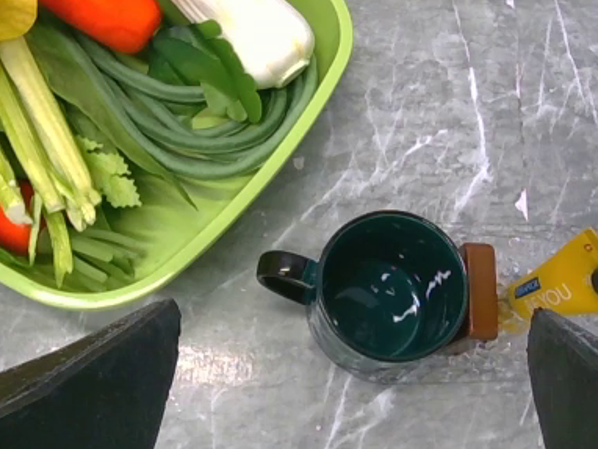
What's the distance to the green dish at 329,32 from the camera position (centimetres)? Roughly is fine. 42
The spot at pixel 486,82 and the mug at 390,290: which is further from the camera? spot at pixel 486,82
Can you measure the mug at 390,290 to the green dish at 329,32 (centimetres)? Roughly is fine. 18
